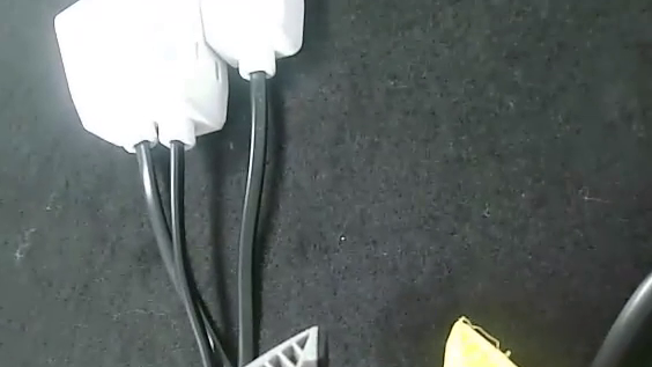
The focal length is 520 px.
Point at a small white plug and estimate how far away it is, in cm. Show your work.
Position in the image: (253, 23)
Edges: (205, 32), (302, 32)
Apparent span = 302 - 205 = 97 px
Physical span: about 3.0 cm
Distance = focal length * physical span / apparent span = 520 * 3.0 / 97 = 16.1 cm
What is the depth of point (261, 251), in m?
0.168
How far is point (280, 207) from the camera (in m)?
0.168
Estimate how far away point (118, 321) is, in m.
0.182
